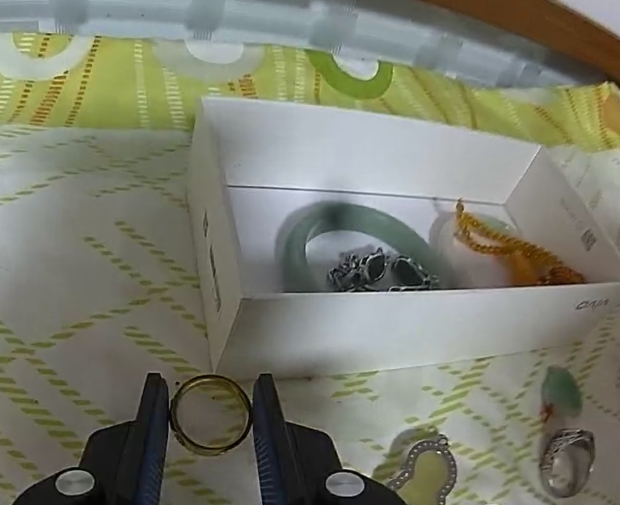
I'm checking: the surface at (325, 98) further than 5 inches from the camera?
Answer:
yes
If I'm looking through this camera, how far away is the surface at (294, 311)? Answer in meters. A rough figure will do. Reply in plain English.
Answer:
Seen from the camera, the surface at (294, 311) lies at a depth of 0.13 meters.
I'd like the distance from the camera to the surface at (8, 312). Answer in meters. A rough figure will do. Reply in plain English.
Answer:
The z-distance from the camera to the surface at (8, 312) is 0.14 meters.
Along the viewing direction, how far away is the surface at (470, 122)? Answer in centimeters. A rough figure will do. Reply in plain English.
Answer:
The surface at (470, 122) is at a depth of 32 centimeters.
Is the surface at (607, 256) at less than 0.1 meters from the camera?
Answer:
no
